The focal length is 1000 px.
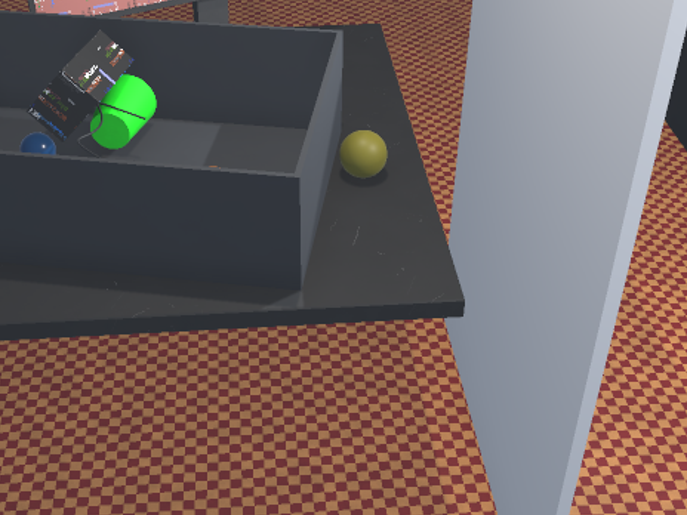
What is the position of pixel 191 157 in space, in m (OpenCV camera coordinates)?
(-0.230, -0.151, 1.509)

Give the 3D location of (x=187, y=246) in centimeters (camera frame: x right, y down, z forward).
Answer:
(-19.5, -1.4, 124.7)

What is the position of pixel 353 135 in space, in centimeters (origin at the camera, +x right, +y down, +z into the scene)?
(1.3, -17.5, 144.4)

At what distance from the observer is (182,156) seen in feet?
4.96

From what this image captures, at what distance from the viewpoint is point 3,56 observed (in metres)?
1.57

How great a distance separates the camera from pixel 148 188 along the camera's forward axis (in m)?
1.20

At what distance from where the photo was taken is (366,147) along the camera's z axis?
1.43m

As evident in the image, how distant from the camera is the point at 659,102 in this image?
110.1 centimetres

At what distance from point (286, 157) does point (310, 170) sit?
0.27 m

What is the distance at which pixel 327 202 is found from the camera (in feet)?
4.68

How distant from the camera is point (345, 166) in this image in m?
1.45

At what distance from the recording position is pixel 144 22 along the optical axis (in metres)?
1.50

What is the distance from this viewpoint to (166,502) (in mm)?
1910
